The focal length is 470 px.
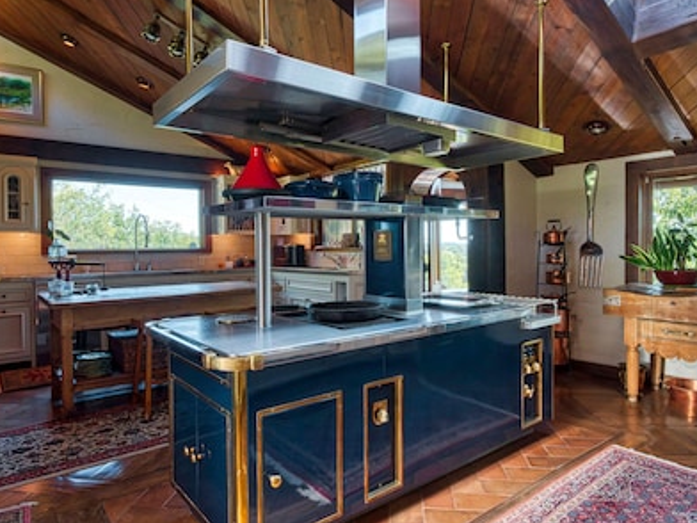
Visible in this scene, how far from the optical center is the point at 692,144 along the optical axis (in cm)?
394

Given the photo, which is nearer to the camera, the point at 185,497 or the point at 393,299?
the point at 185,497

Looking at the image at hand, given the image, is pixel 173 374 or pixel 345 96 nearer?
pixel 345 96

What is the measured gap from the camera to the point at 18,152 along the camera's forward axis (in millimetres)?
5237

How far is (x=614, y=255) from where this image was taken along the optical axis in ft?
14.9

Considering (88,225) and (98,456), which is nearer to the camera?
(98,456)

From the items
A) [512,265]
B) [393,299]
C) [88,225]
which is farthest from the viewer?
[88,225]

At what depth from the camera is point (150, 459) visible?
2741 millimetres

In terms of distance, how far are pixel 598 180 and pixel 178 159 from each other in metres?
5.04

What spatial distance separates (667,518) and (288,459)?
5.75 ft

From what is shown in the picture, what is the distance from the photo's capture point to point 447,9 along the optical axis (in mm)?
3025

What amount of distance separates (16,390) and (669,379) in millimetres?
5755

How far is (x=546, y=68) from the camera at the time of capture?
3368 millimetres

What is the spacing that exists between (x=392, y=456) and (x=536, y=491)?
0.83 meters

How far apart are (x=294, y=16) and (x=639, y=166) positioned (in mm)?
3298

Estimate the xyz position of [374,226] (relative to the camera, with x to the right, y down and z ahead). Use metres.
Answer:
(0.15, -0.21, 2.76)

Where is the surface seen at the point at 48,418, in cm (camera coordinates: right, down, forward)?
(-220, 115, 339)

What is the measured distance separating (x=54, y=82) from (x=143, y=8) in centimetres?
223

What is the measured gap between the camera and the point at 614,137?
414cm

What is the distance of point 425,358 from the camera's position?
2.31m

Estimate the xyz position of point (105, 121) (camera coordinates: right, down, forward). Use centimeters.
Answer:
(-307, -176, 579)

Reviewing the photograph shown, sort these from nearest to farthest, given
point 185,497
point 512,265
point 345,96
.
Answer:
1. point 345,96
2. point 185,497
3. point 512,265

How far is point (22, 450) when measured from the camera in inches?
112
